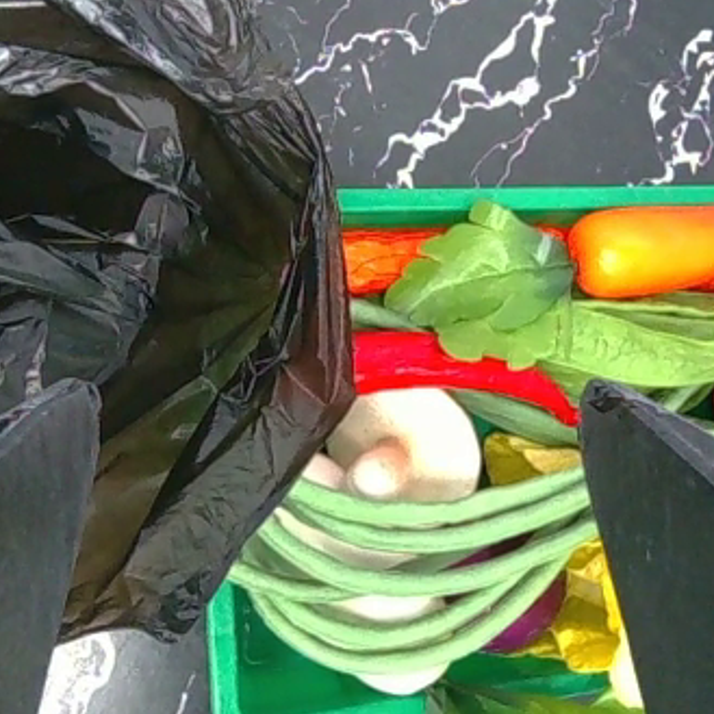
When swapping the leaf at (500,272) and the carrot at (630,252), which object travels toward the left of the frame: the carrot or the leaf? the carrot
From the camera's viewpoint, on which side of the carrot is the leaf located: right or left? left
